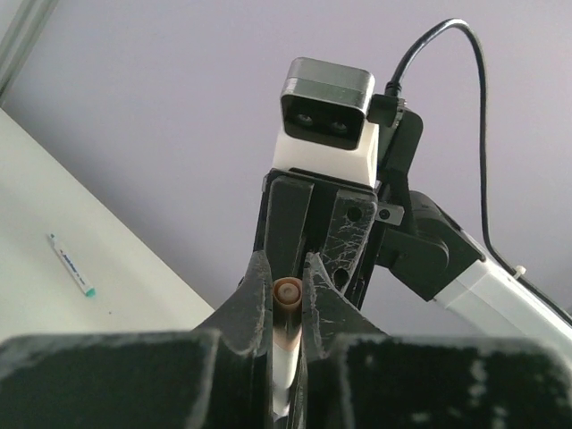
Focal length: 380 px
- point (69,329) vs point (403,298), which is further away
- point (403,298)
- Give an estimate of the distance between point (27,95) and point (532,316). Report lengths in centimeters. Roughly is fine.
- about 89 cm
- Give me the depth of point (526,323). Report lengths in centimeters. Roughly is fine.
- about 31 cm
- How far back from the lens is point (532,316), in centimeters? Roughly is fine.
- about 31 cm
